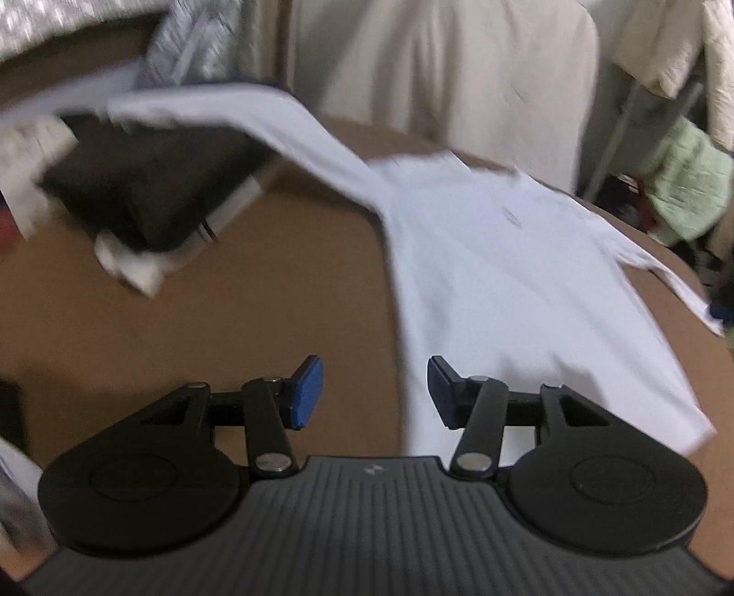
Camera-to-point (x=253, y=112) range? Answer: 44 centimeters
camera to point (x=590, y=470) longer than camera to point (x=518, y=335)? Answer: no
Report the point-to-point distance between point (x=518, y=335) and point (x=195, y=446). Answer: 39 centimeters
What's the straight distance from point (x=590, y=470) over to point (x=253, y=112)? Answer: 53 centimeters
